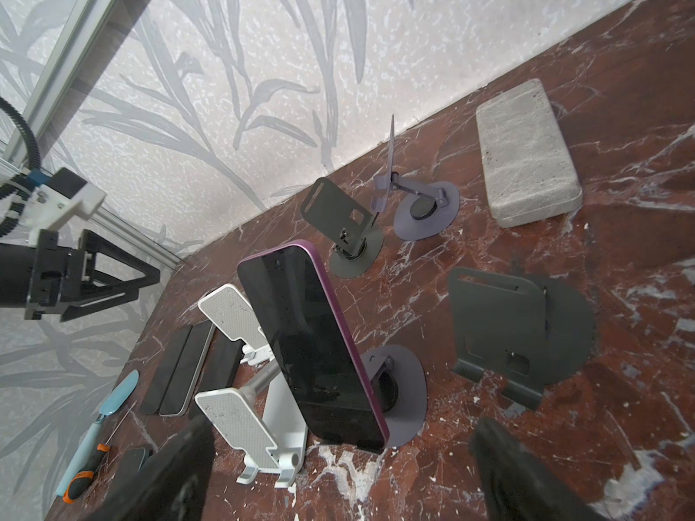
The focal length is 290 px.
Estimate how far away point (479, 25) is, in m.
0.408
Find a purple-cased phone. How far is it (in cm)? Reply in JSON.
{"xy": [305, 245], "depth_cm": 17.0}
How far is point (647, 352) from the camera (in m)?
0.181
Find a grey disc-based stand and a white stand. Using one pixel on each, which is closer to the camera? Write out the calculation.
Grey disc-based stand: at (522, 319), depth ≈ 17.5 cm
White stand: at (270, 438), depth ≈ 25.2 cm
Depths: 17.5 < 25.2
Answer: grey disc-based stand
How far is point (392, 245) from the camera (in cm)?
36.3
